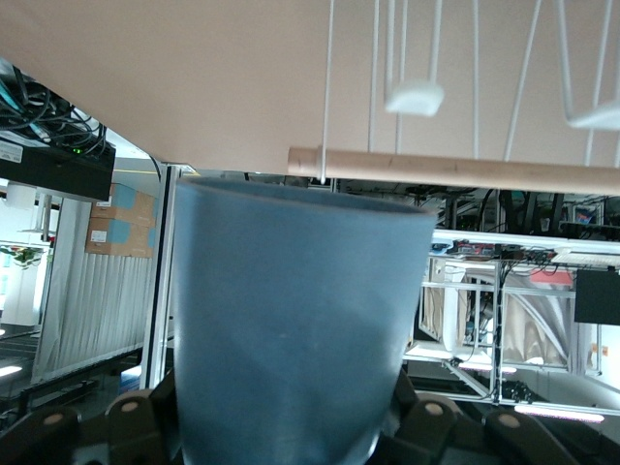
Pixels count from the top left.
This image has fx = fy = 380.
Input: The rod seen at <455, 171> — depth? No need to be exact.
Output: 19 centimetres
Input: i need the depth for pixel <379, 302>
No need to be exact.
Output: 10 centimetres
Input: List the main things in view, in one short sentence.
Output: I can see a blue cup, black gripper fingers, white wire racks, a long tan rod, cardboard boxes, tangled cables and metal framing.
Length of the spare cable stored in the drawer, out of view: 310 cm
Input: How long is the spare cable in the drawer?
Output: 310 cm
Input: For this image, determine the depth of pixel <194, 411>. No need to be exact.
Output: 11 centimetres
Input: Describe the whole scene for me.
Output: A blue cup fills the middle of the view, with black gripper fingers around it at the bottom edge. The picture looks upside down, with a tan surface, white wire racks and a long tan rod at the top. Behind is a cluttered workshop or lab with cables, cardboard boxes, metal frames and lights.
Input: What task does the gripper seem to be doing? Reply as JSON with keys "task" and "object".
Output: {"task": "holding or grasping", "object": "blue cup"}
